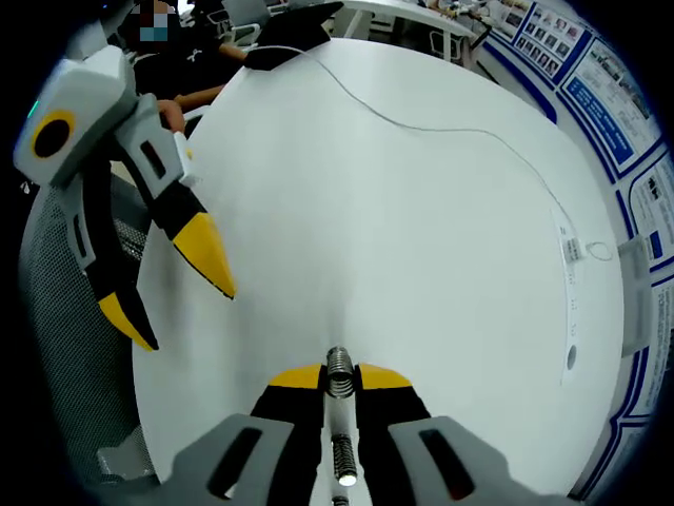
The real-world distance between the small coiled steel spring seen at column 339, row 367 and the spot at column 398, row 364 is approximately 7.8 centimeters.
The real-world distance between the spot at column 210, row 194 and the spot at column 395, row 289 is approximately 20.6 centimeters.
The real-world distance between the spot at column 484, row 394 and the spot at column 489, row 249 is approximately 15.7 centimeters.
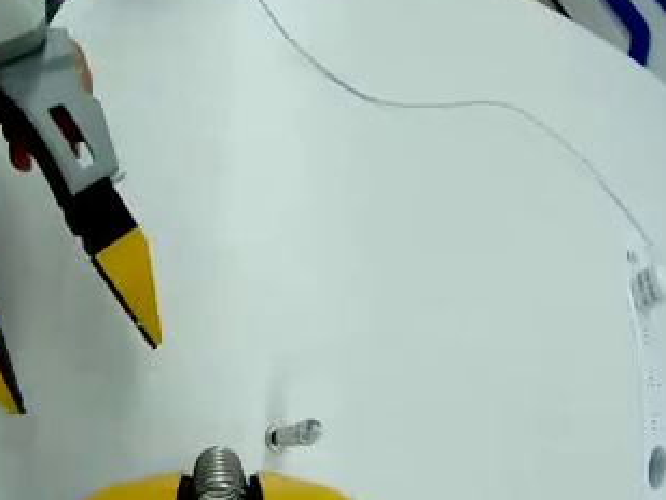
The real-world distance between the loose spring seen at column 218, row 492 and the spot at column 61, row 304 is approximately 17.4 centimeters.
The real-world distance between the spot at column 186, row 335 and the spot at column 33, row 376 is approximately 9.0 centimeters.
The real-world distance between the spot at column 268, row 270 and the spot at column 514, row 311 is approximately 18.7 centimeters.
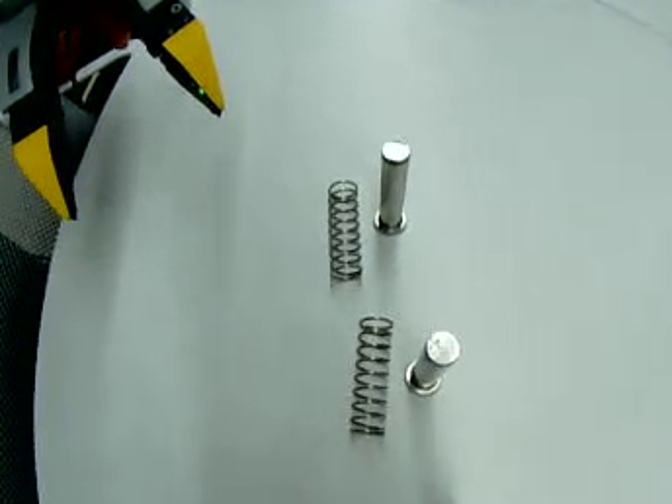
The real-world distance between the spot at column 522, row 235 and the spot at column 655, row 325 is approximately 9.4 centimeters.
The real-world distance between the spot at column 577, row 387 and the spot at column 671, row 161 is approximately 20.6 centimeters.
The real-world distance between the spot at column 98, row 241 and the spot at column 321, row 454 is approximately 18.6 centimeters.
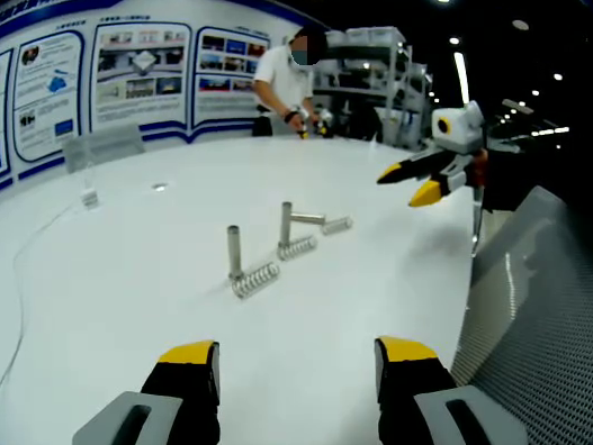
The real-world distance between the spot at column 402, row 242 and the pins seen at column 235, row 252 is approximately 24.9 centimeters.
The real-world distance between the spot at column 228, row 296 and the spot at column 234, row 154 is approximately 68.9 centimeters.
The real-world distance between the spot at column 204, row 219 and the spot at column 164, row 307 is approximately 18.3 centimeters.
